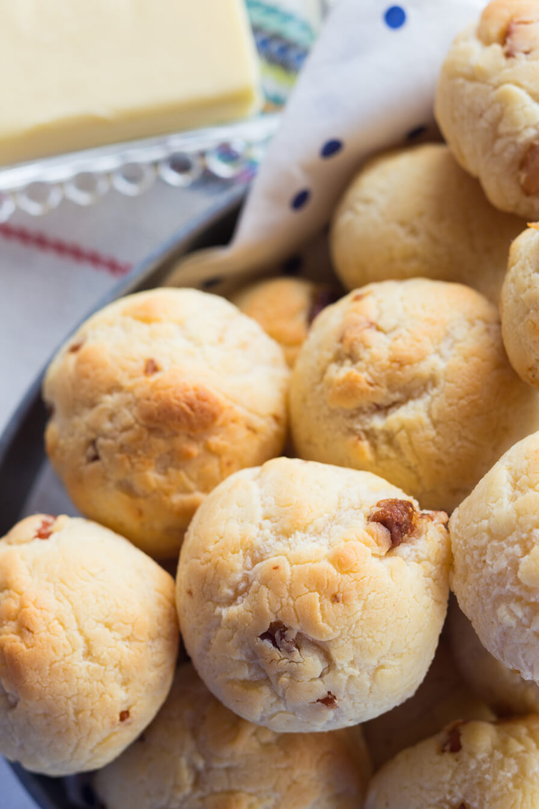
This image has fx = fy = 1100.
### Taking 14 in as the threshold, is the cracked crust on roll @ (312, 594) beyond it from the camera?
No.

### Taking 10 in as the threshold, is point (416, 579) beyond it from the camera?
No.

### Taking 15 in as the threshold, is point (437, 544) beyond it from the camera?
No.

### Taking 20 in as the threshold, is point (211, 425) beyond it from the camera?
No.

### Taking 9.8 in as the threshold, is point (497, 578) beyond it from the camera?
No.

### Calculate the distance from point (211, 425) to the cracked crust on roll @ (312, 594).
0.051 m.

